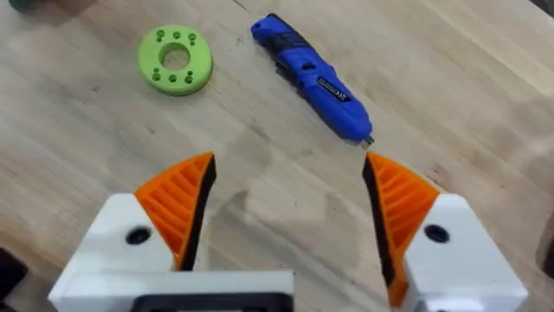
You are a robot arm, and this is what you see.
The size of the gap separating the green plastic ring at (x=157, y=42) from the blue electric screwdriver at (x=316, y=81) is 0.057 meters.
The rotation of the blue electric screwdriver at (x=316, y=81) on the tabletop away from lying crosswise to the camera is 51°.
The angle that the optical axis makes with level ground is 79°.
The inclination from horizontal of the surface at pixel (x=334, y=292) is 0°.
